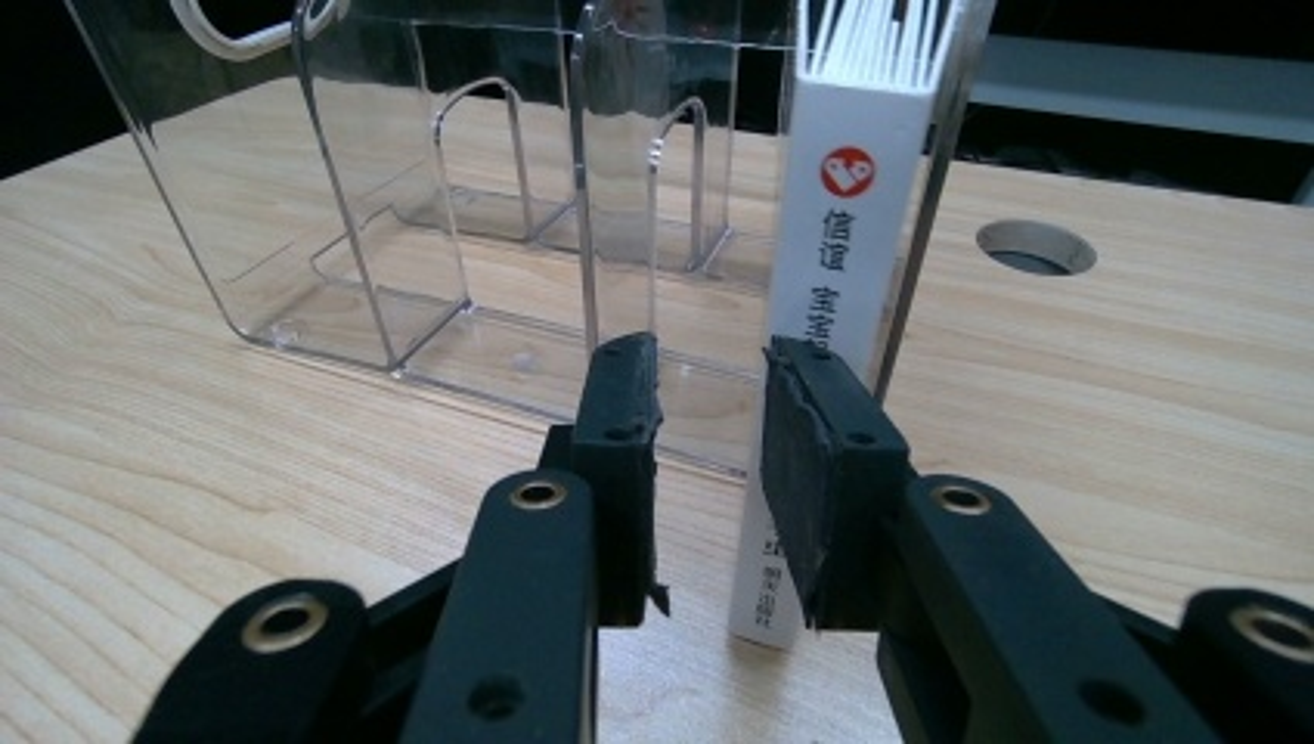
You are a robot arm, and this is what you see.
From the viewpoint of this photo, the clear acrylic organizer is 35.4 centimeters away.
